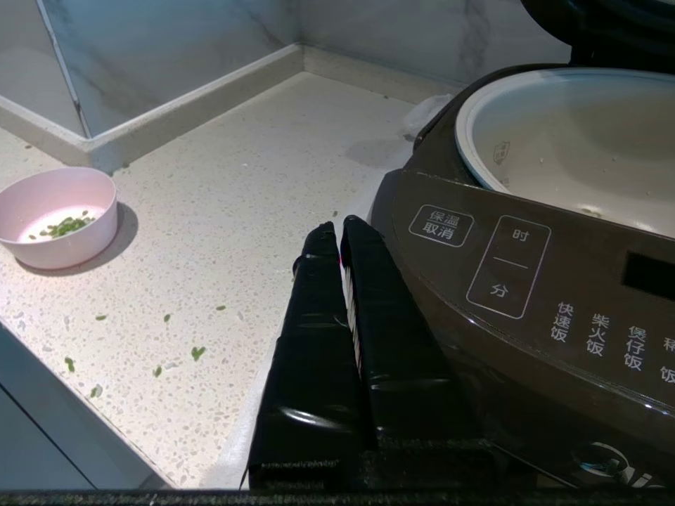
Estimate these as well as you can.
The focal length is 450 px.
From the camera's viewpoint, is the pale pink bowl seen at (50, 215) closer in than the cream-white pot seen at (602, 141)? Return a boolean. False
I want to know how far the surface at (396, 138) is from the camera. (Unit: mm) Maybe 609 mm.
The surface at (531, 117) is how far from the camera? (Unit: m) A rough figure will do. About 0.37 m.
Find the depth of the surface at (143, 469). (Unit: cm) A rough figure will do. 31 cm or so.
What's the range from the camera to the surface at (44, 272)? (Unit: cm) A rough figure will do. Its depth is about 41 cm.
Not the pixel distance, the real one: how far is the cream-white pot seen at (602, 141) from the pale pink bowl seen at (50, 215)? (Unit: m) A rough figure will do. Close to 0.53 m.
